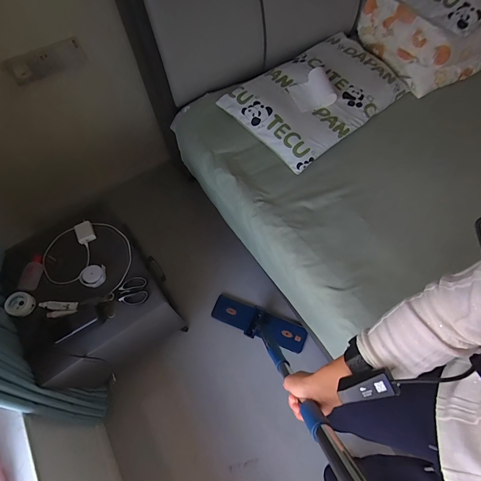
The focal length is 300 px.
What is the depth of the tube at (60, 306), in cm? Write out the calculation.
Edge pixels: (37, 305), (77, 306)
Physical size ~ 11.7 cm
Apparent size = sqrt((77 - 37)**2 + (306 - 305)**2) = 40 px
Depth = focal length * physical size / apparent size = 300 * 11.7 / 40 = 87.8 cm
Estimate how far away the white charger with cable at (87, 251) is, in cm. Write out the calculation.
Edge pixels: (42, 256), (131, 256)
Physical size ~ 28.2 cm
Apparent size = 131 - 42 = 89 px
Depth = focal length * physical size / apparent size = 300 * 28.2 / 89 = 95.1 cm
